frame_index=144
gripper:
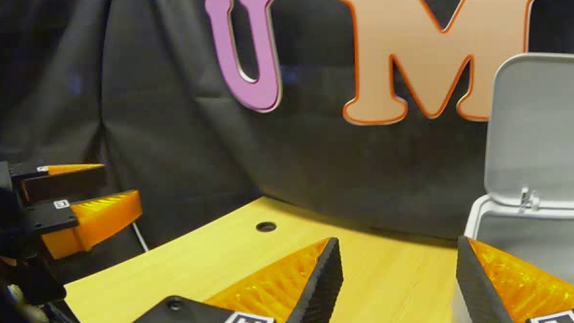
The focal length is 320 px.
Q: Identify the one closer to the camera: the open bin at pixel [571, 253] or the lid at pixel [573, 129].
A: lid
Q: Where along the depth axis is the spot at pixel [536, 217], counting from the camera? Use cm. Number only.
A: 27.1
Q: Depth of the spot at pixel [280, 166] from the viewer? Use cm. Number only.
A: 72.4
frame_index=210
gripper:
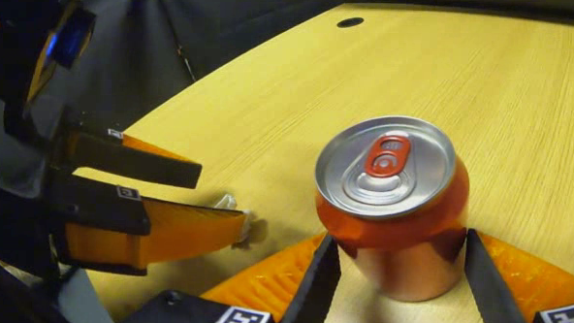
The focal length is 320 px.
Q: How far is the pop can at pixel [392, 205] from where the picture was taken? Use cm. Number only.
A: 9.7
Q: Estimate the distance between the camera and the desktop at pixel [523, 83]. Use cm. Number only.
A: 24.9
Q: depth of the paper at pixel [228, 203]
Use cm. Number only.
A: 26.3
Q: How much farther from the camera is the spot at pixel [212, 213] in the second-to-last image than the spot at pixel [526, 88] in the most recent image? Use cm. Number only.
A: 60.4
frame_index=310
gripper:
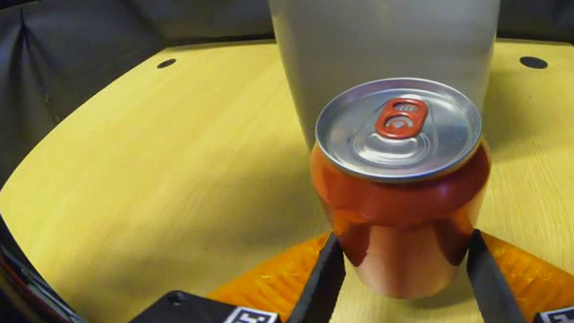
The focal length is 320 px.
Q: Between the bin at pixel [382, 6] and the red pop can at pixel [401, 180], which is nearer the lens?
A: red pop can
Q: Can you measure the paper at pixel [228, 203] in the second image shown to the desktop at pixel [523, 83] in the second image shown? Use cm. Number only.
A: 32.7
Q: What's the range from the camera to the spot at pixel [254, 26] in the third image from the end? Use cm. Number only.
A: 58.3
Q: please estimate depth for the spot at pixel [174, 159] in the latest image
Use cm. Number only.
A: 42.2
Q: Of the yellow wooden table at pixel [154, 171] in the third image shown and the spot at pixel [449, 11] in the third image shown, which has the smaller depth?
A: spot at pixel [449, 11] in the third image shown
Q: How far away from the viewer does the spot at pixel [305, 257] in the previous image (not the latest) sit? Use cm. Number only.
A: 13.6
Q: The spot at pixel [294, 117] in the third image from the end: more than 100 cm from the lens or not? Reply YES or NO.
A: NO
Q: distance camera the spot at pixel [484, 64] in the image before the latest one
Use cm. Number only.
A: 29.6
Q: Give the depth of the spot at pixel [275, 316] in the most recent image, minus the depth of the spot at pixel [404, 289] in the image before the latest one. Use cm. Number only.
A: -4.8
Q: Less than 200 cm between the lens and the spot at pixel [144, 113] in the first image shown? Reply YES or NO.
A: YES
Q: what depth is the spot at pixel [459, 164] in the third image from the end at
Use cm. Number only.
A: 49.7
